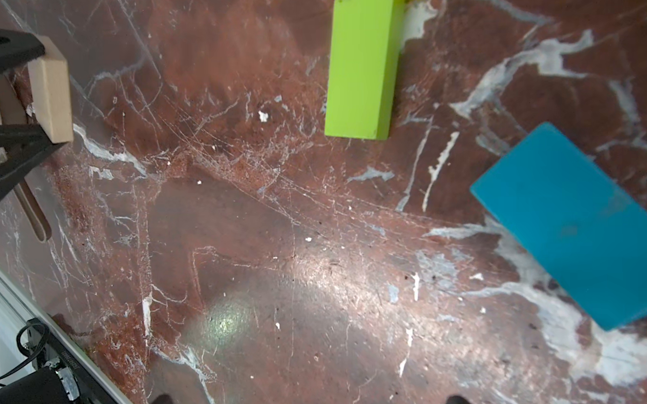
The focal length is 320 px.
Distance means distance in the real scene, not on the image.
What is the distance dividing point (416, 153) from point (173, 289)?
19.9 cm

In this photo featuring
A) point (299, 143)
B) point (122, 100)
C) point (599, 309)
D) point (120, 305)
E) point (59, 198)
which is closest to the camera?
point (599, 309)

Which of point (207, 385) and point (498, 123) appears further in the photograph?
point (207, 385)

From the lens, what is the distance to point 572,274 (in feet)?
0.361

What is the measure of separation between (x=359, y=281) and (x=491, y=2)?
0.385 feet

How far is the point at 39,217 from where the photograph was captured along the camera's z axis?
11.42 inches

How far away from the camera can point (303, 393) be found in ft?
0.621

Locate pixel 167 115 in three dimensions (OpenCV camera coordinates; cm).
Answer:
(-10.3, -5.2, 21.0)

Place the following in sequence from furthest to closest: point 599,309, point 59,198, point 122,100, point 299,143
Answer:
point 59,198
point 122,100
point 299,143
point 599,309

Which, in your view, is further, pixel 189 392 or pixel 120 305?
pixel 120 305

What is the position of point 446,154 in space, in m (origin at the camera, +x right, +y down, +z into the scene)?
(0.049, -0.017, 0.135)

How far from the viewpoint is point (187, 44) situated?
0.191m

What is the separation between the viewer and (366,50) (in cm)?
13.2

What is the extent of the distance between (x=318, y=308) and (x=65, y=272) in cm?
31.1

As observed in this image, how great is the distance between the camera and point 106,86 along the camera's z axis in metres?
0.236

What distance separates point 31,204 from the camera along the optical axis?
0.291 meters

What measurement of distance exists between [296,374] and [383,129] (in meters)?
0.143

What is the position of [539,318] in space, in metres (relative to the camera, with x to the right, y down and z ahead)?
(0.084, 0.042, 0.127)

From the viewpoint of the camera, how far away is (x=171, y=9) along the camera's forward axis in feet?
0.634

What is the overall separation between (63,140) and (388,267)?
9.71 inches

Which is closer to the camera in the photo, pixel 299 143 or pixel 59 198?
pixel 299 143

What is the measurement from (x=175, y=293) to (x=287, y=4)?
196 millimetres

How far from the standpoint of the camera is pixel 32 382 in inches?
12.55
